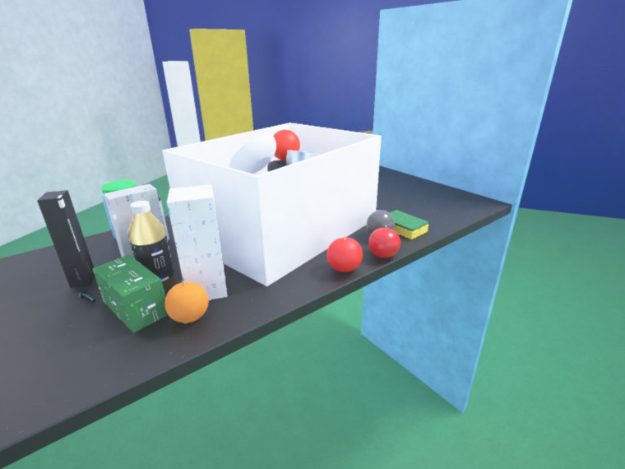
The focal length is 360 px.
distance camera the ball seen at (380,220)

0.836 meters

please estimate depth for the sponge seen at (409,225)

0.873 meters

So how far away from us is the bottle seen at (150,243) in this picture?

0.655 meters

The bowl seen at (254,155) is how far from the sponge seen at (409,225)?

0.399 meters

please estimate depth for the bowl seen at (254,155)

0.807 meters

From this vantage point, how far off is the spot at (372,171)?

0.893 meters

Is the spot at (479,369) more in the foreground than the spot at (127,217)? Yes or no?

no

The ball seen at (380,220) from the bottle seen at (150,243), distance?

0.486 meters

